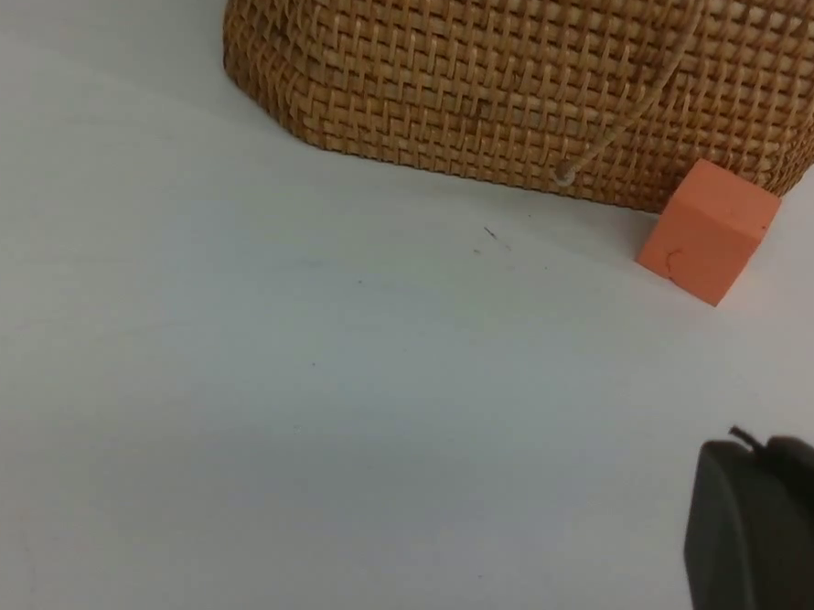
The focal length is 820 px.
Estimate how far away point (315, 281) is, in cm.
28.0
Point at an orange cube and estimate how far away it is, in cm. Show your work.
Location: (709, 230)
Opposite edges: (678, 285), (739, 178)
Apparent span = sqrt((739 - 678)^2 + (285 - 178)^2) = 123 px
True span: about 4.6 cm
Depth = focal length * true span / apparent span = 820 * 4.6 / 123 = 30.7 cm
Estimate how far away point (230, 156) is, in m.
0.31
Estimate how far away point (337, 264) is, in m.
0.29
